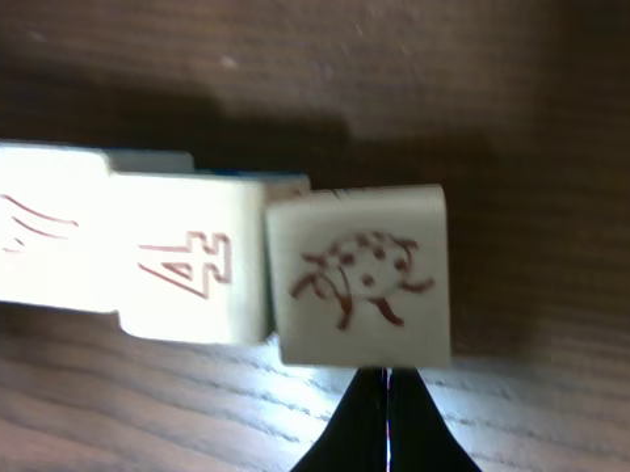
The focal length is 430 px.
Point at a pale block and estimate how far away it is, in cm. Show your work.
Position in the image: (192, 273)
Opposite edges: (209, 342), (211, 175)
Size in the image = √((211 − 209)² + (342 − 175)²) = 167 px
True size ≈ 3.0 cm
Distance = focal length × true size ÷ size in the image = 430 × 3.0 ÷ 167 = 7.7 cm
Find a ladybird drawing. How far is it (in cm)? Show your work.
Position in the image: (364, 268)
Opposite edges: (292, 285), (413, 276)
Size in the image = √((413 − 292)² + (285 − 276)²) = 121 px
True size ≈ 2.0 cm
Distance = focal length × true size ÷ size in the image = 430 × 2.0 ÷ 121 = 7.1 cm
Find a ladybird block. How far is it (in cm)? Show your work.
Position in the image: (358, 240)
Opposite edges: (271, 283), (447, 275)
Size in the image = √((447 − 271)² + (283 − 275)²) = 176 px
True size ≈ 2.9 cm
Distance = focal length × true size ÷ size in the image = 430 × 2.9 ÷ 176 = 7.1 cm
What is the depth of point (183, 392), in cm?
11.4
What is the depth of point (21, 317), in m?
0.12
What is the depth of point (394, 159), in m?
0.10
